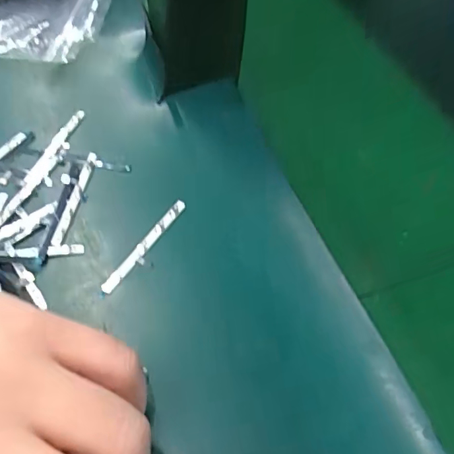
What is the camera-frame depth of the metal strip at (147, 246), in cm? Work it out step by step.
Edge pixels: (185, 204), (104, 294)
Real size across the line of sight ≈ 5.7 cm
Size in the image = sqrt((185 - 104)^2 + (294 - 204)^2) = 121 px
Focal length ≈ 470 px
Depth = focal length * real size / size in the image = 470 * 5.7 / 121 = 22.1 cm
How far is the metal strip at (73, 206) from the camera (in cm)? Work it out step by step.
Edge pixels: (94, 153), (54, 247)
Real size across the line of sight ≈ 5.1 cm
Size in the image = sqrt((94 - 54)^2 + (247 - 153)^2) = 102 px
Depth = focal length * real size / size in the image = 470 * 5.1 / 102 = 23.5 cm
